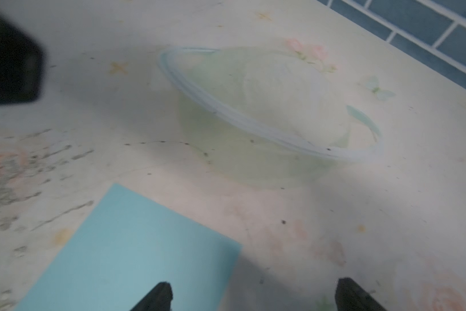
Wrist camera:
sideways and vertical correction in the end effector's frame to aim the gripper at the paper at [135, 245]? 8.8 cm to the left; 2.2 cm down
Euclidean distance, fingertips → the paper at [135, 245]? 10.2 cm
